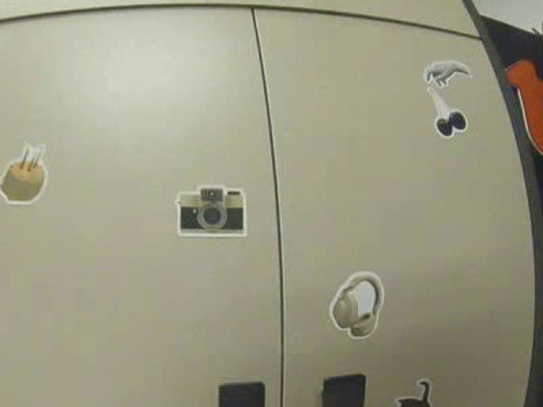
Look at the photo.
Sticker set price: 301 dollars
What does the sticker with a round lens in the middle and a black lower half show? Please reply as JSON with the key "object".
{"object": "camera"}
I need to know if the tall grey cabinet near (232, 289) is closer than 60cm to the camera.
Yes.
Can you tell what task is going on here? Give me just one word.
Unclear
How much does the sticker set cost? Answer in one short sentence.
The sticker set costs 301 dollars.
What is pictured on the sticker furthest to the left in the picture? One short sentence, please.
It looks like a rounded brown-and-tan object with thin sticks poking out of the top.
